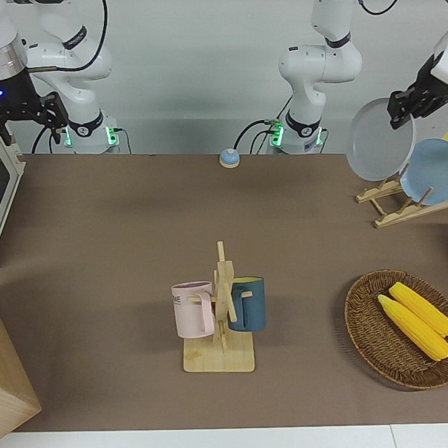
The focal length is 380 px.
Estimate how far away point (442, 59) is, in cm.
63.9
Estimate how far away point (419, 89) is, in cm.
73.0
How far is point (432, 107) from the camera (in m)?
0.793
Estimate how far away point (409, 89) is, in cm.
74.7
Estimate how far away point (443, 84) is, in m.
0.696
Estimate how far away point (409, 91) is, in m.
0.747
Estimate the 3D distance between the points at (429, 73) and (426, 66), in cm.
1.5
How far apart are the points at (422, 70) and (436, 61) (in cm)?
6.5
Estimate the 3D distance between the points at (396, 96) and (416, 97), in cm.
3.9
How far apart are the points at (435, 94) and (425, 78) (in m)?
0.036
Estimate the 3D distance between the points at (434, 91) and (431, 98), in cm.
4.7
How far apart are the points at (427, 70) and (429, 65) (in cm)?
0.9
